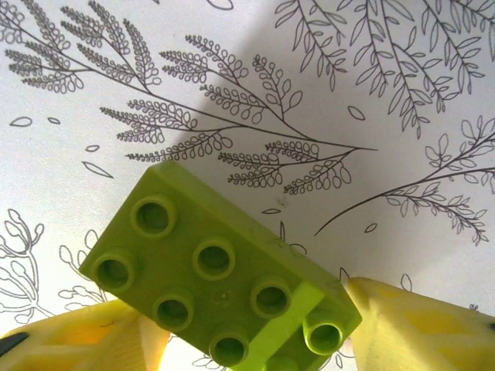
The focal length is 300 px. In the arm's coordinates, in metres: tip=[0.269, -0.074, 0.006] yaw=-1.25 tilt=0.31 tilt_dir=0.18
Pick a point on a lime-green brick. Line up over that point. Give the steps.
Lime-green brick: pixel (220, 281)
Where the gripper would land: (255, 296)
Error right in the picture ≈ -0.008 m
Error up in the picture ≈ 0.016 m
Picture right, in the arm's axes = (cos(yaw), sin(yaw)) = (cos(-1.25), sin(-1.25)) = (0.315, -0.949)
Picture up, in the arm's axes = (-sin(yaw), cos(yaw)) = (0.949, 0.315)
Move = error right × picture right + error up × picture up = -0.008 × (0.315, -0.949) + 0.016 × (0.949, 0.315) = (0.013, 0.013) m
Target = tip + move = (0.269, -0.074) + (0.013, 0.013) = (0.282, -0.061) m
Distance to move = √(0.013² + 0.013²) = 0.018 m
Already lined up (within 0.02 m)? 0.018 < 0.02, so yes
